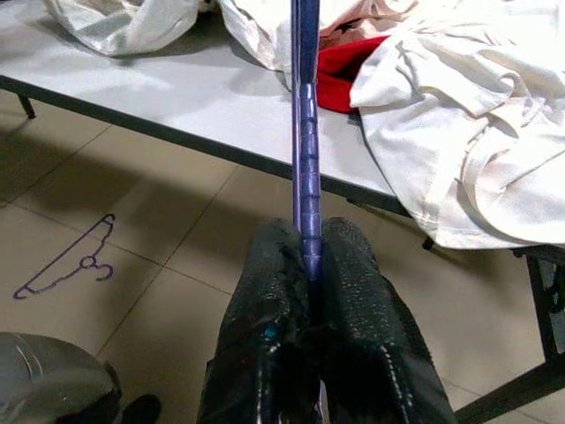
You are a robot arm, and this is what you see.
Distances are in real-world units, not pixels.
[request] What's the straight distance from the spot at (509, 73) over to the spot at (116, 323)? Tell me briefly.
[reply] About 0.971 meters apart.
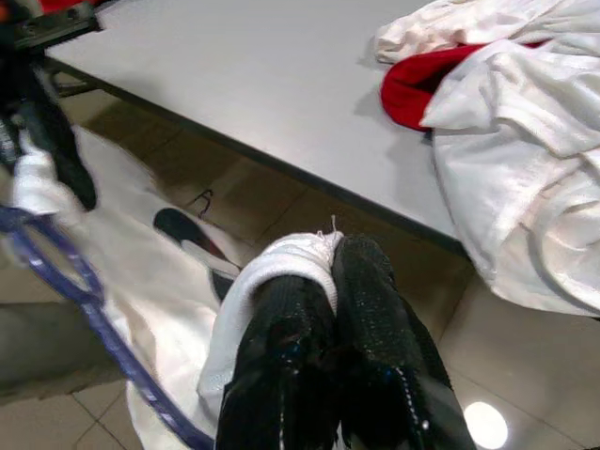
[request] What's the straight distance from the spot at (498, 92) over to the spot at (560, 375)? Tell me briefly.
[reply] About 0.891 meters apart.
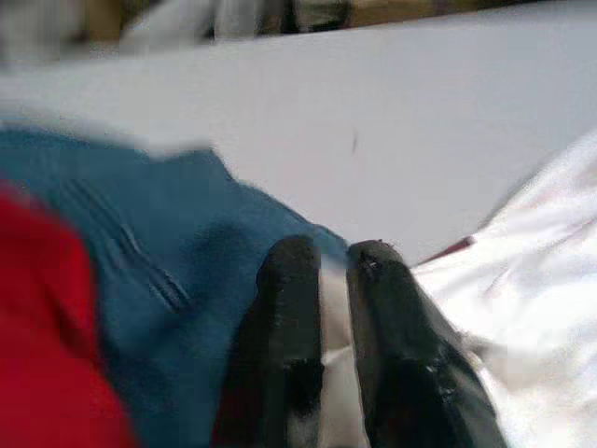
[request] What's the straight distance from the spot at (365, 259) over to the spot at (506, 302)? Tell me briefly.
[reply] About 0.168 meters apart.
